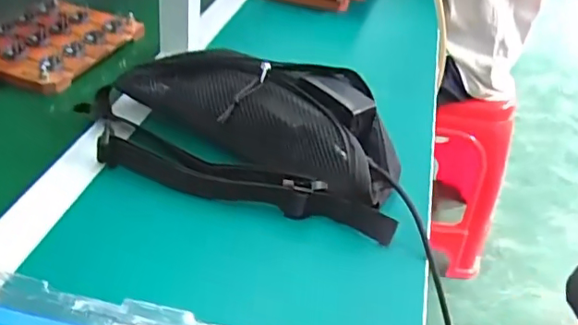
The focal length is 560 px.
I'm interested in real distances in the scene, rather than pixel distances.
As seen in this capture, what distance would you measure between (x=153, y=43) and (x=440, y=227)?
0.836 metres

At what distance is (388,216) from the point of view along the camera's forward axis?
475 millimetres

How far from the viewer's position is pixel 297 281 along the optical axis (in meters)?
0.476

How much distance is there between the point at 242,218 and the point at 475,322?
969 millimetres

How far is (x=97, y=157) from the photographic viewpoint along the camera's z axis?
0.499m

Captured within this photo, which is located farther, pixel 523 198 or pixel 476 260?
pixel 523 198

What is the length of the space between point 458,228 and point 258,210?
91.3 cm

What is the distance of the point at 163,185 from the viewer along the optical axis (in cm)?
49.4

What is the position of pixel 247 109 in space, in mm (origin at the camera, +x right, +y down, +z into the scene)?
(-37, -48, 507)

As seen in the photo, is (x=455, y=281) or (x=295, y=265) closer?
(x=295, y=265)

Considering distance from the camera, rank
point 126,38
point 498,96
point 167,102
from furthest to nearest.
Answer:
point 498,96 → point 126,38 → point 167,102

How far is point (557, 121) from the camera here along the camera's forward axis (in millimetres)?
1865

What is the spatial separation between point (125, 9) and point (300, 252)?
425mm

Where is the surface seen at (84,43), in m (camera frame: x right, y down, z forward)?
(-0.245, -0.142, 0.670)

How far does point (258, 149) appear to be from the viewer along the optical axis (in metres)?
0.516

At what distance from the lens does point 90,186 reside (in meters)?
0.505

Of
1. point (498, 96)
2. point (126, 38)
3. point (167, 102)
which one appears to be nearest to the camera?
point (167, 102)

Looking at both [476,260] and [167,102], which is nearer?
[167,102]

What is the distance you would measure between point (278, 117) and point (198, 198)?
0.102 m

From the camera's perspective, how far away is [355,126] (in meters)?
0.509

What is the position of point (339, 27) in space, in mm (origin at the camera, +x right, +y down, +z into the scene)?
(81, -218, 902)

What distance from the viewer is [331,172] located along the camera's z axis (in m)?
0.496

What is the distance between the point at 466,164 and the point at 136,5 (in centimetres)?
110.7
